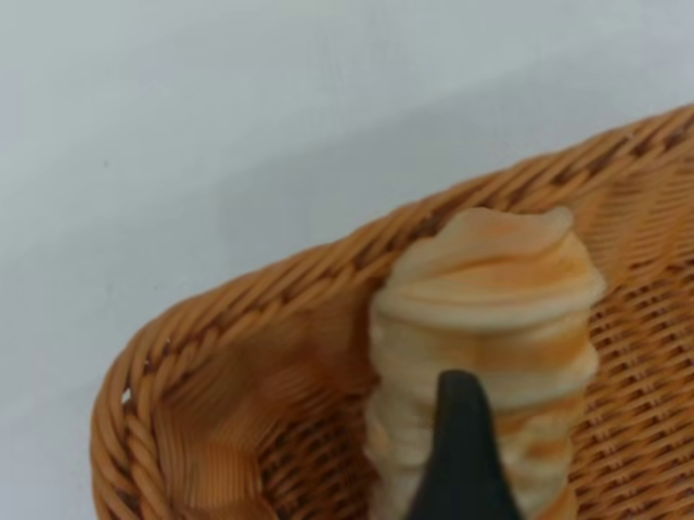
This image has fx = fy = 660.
The point at (x=438, y=178) appears at a camera distance of 30.0 centimetres.
The camera is separated from the point at (x=51, y=156) by 28.3 centimetres.
The point at (x=254, y=91) is at a depth of 30.0 centimetres.
The distance from the camera to the point at (x=172, y=173) is 28.6 centimetres.
Along the camera's viewing axis, the point at (x=401, y=137) is 30.3 centimetres out.
From where the picture was taken, the point at (x=677, y=294) is about 27.3 centimetres away.
The segment joining the point at (x=172, y=173) and the point at (x=401, y=137) has a length of 10.3 centimetres.
